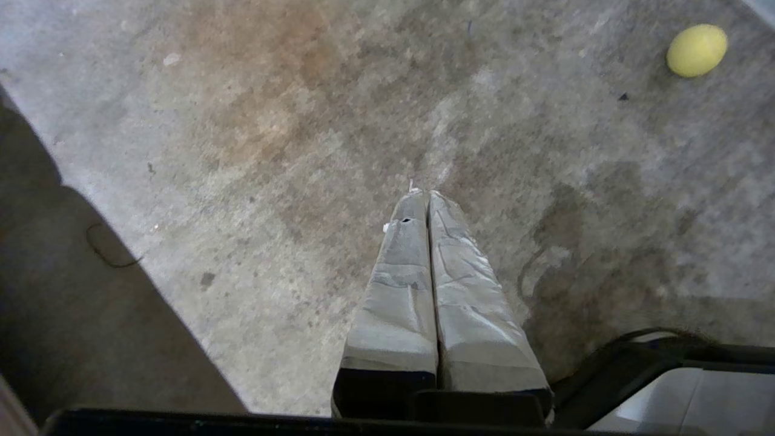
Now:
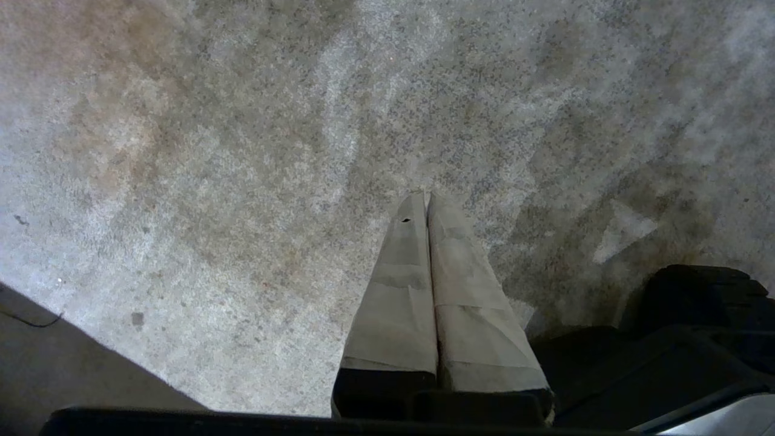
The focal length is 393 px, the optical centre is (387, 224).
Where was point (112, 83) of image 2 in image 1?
[277, 85]
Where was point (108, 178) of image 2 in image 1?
[241, 151]
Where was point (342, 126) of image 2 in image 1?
[441, 155]
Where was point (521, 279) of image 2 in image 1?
[558, 315]
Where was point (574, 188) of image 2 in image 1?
[611, 244]
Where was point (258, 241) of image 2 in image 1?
[344, 231]
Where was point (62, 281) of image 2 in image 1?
[157, 228]
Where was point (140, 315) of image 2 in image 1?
[211, 276]
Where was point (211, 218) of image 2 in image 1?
[312, 202]
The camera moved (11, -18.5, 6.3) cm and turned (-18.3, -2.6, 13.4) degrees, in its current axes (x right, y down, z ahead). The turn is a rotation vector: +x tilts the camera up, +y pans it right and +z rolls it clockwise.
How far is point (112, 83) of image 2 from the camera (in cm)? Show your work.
Same point in image 1: (277, 85)
Lens distortion: small
Corrected for the turn = (277, 85) rotated by (18.3, 2.6, -13.4) degrees = (229, -40)
Shift in y = -40 - 83 = -123 px
Pixels from centre = -40 - 224 = -264 px
Depth = (focal length * move down - pixels from centre * move ahead) / shift = (393 * (-18.5) - (-264) * 6.3) / (-123) = (-7270.5 - (-1663.2)) / (-123) = -5607.3 / (-123) = 45.6 cm
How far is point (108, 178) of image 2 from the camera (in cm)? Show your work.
Same point in image 1: (241, 151)
Lens distortion: small
Corrected for the turn = (241, 151) rotated by (18.3, 2.6, -13.4) degrees = (218, 51)
Shift in y = 51 - 178 = -127 px
Pixels from centre = 51 - 224 = -173 px
Depth = (focal length * move down - pixels from centre * move ahead) / shift = (393 * (-18.5) - (-173) * 6.3) / (-127) = (-7270.5 - (-1089.9)) / (-127) = -6180.6 / (-127) = 48.7 cm
